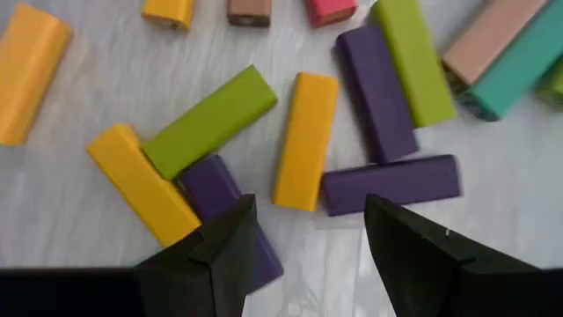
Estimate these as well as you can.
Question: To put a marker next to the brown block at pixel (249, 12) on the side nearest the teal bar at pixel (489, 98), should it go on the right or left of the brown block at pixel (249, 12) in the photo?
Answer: right

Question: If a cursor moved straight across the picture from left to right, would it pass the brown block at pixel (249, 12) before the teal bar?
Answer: yes

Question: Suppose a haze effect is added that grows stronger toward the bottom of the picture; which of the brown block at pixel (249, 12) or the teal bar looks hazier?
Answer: the teal bar

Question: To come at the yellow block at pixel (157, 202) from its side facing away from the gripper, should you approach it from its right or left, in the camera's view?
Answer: left

